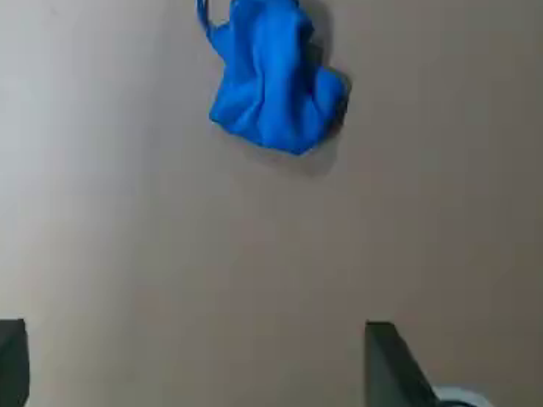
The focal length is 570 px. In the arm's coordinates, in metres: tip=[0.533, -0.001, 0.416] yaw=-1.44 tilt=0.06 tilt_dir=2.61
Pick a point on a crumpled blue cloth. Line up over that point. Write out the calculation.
Crumpled blue cloth: at (274, 74)
Going straight down, the gripper lands at: (238, 119)
Error right in the picture ≈ 0.033 m
Error up in the picture ≈ 0.043 m
Picture right, in the arm's axes = (cos(yaw), sin(yaw)) = (cos(-1.44), sin(-1.44)) = (0.130, -0.991)
Picture up, in the arm's axes = (-sin(yaw), cos(yaw)) = (0.991, 0.130)
Move = error right * picture right + error up * picture up = 0.033 * (0.130, -0.991) + 0.043 * (0.991, 0.130) = (0.047, -0.027) m
Target = tip + move = (0.533, -0.001) + (0.047, -0.027) = (0.580, -0.028) m
Distance to move = sqrt(0.047^2 + (-0.027)^2) = 0.054 m
Lined up to begin with (within 0.02 m)? 0.054 >= 0.02, so no
